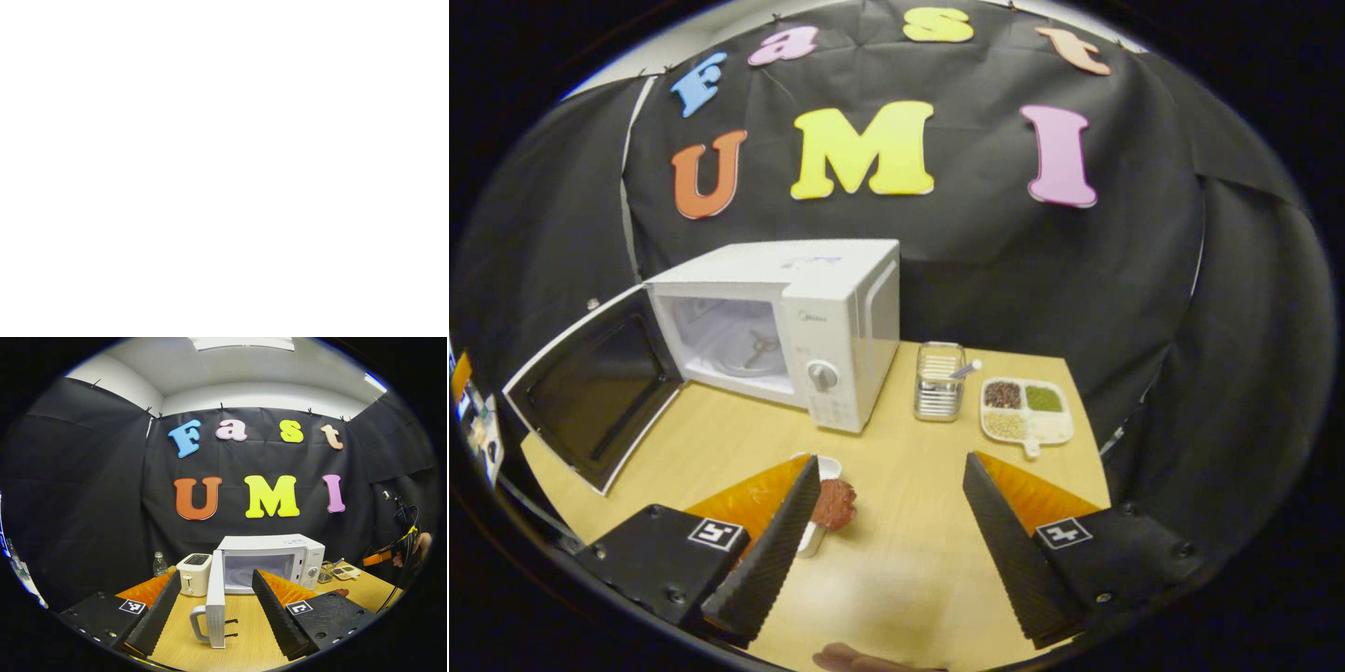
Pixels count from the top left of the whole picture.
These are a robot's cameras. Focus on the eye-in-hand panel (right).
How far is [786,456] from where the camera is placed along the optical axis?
1.295 feet

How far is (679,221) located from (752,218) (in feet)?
1.00

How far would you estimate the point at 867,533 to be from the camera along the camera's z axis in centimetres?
28.7

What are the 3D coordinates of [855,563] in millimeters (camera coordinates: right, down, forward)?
(-40, 281, 247)

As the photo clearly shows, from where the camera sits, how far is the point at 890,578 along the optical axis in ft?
0.75

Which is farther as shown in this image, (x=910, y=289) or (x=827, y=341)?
(x=910, y=289)

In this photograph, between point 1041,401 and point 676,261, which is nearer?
point 1041,401

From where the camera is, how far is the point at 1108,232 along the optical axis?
606mm

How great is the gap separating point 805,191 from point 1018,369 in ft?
2.40

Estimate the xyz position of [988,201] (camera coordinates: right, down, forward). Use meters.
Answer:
(0.223, -0.368, 0.655)

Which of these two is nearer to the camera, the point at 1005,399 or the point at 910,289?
the point at 1005,399

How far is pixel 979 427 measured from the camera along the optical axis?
46.6 cm

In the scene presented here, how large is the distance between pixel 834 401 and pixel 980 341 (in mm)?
556

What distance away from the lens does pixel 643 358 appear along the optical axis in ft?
1.35

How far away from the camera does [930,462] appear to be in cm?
39.8

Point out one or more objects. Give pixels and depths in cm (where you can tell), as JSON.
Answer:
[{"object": "microwave oven", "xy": [787, 328], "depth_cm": 36.8}, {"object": "food", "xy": [834, 503]}, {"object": "tabletop", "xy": [899, 552], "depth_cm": 26.3}]

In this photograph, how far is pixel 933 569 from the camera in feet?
0.79

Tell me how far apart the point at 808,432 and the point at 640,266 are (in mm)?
1028
